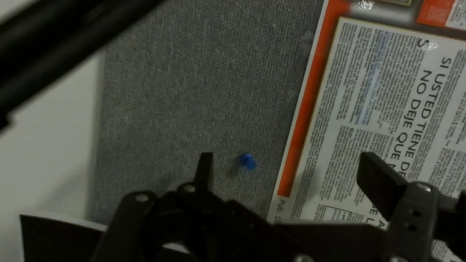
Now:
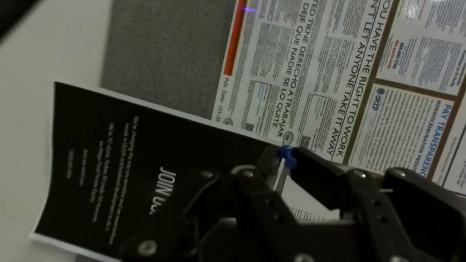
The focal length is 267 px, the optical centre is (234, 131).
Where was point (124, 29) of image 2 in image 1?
[119, 126]
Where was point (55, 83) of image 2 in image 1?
[20, 216]
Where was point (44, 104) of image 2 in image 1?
[8, 224]
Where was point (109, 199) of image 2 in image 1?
out of view
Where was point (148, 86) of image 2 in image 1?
hidden
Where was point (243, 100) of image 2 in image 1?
hidden
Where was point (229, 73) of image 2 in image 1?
[286, 194]
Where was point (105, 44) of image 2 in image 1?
[92, 147]
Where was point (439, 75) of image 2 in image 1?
out of view
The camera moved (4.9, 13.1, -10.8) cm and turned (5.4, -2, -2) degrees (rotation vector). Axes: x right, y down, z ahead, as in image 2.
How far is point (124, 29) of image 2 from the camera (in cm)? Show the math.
Same point in image 1: (119, 126)
Lens distortion: small
Corrected for the turn = (119, 126) rotated by (-5.4, 2, 2) degrees = (129, 147)
Parallax in y = 147 - 29 = 118 px
Pixels from centre = 147 - 131 = 16 px
Depth = (focal length * move down - pixels from centre * move ahead) / parallax = (267 * 13.1 - 16 * (-10.8)) / 118 = (3497.7 - (-172.8)) / 118 = 3670.5 / 118 = 31.1 cm
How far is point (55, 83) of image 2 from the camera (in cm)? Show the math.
Same point in image 1: (20, 216)
Lens distortion: small
Corrected for the turn = (20, 216) rotated by (-5.4, 2, 2) degrees = (25, 234)
Parallax in y = 234 - 83 = 151 px
Pixels from centre = 234 - 131 = 103 px
Depth = (focal length * move down - pixels from centre * move ahead) / parallax = (267 * 13.1 - 103 * (-10.8)) / 151 = (3497.7 - (-1112.4)) / 151 = 4610.1 / 151 = 30.5 cm
